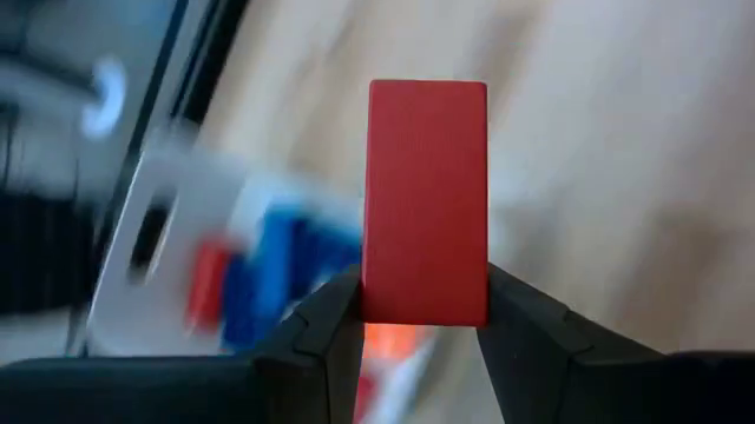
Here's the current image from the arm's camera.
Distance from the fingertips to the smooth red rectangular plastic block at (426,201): 3 cm.
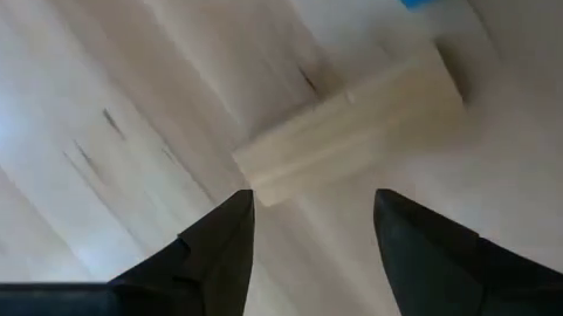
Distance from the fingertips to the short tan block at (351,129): 3 cm.
